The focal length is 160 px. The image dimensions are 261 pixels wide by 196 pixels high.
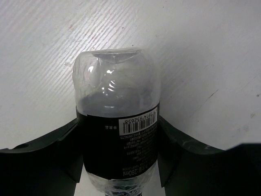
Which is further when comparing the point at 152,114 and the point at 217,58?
the point at 217,58

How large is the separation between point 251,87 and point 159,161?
123 millimetres

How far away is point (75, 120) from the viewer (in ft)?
0.410

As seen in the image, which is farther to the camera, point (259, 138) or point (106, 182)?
point (259, 138)

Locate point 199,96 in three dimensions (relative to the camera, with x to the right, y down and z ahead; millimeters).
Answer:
(72, -3, 160)

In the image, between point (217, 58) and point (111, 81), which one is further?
point (217, 58)

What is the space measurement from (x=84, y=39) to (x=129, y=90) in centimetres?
7.8

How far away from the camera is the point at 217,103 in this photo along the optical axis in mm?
162

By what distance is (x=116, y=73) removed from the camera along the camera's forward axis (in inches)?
3.99

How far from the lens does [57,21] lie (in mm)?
139

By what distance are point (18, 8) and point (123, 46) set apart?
0.310ft

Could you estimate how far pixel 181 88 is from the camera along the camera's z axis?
157 mm

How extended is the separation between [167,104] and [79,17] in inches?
4.50

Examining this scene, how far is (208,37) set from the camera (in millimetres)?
148

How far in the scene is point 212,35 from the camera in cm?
14.8

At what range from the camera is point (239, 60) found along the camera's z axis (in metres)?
0.154

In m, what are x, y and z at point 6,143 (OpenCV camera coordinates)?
(-0.123, 0.045, 0.161)
